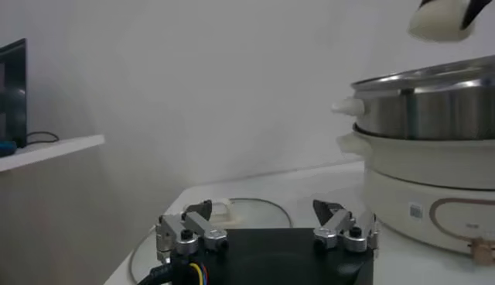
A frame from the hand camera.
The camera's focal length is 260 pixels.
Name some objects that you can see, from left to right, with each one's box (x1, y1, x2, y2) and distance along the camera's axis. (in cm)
- white shelf: [0, 135, 104, 172]; 38.9 cm
- black monitor: [0, 39, 27, 147]; 60.1 cm
- stainless steel steamer pot: [333, 56, 495, 140]; 26.1 cm
- white electric cooker: [333, 57, 495, 265]; 28.7 cm

